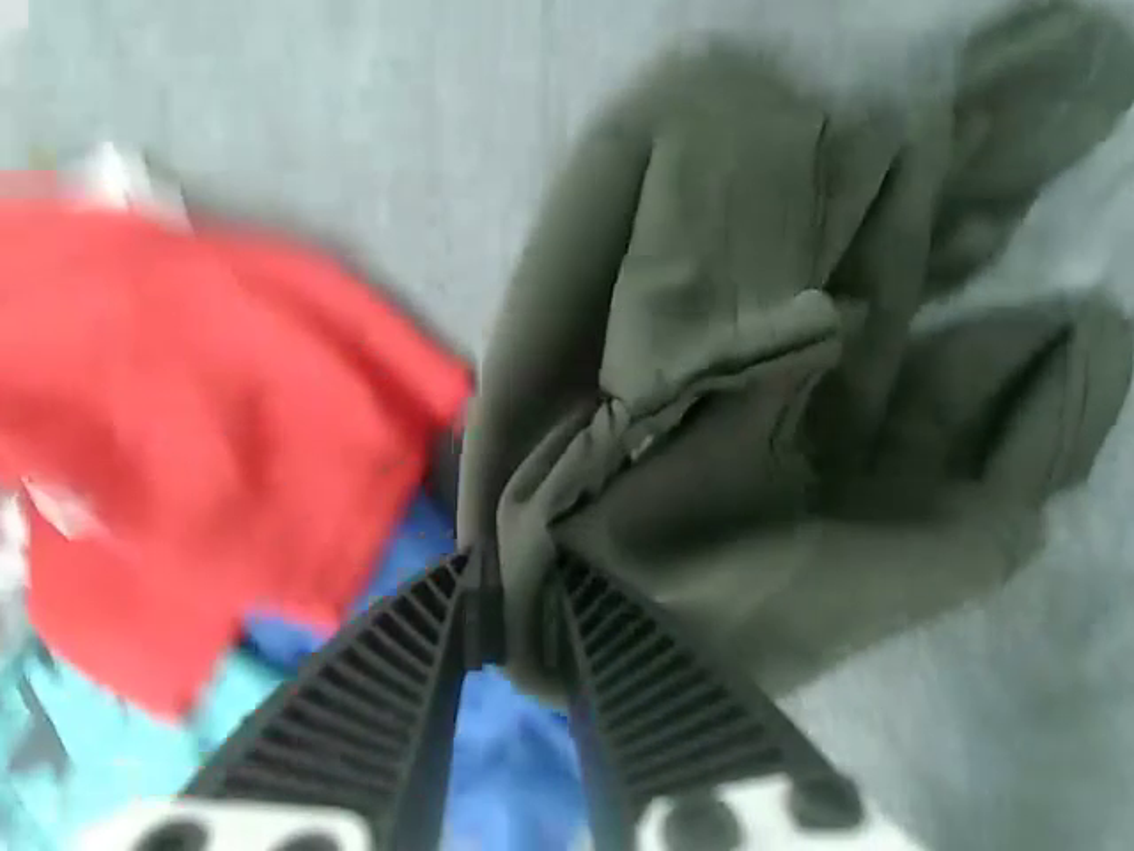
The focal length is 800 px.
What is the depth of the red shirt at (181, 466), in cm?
25.9
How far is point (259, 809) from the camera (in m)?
0.07
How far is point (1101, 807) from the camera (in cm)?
24.8
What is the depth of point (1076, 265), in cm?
24.7
